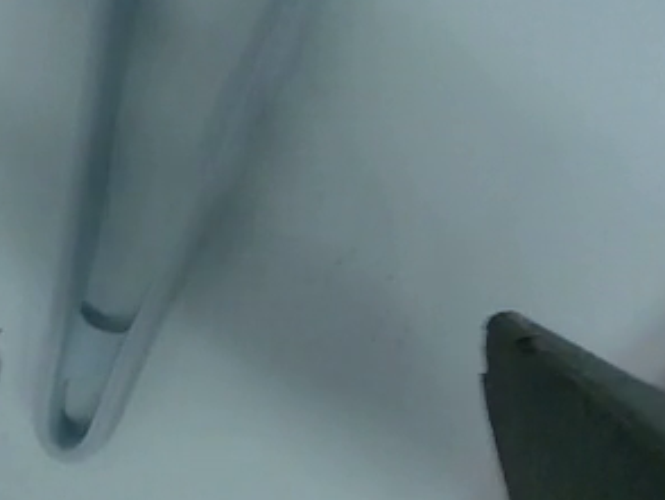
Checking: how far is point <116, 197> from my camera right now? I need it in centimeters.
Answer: 19.5 cm
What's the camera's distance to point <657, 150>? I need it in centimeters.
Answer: 18.1 cm
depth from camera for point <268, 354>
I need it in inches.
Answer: 7.9 in
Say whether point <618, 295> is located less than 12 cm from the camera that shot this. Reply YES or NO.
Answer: NO
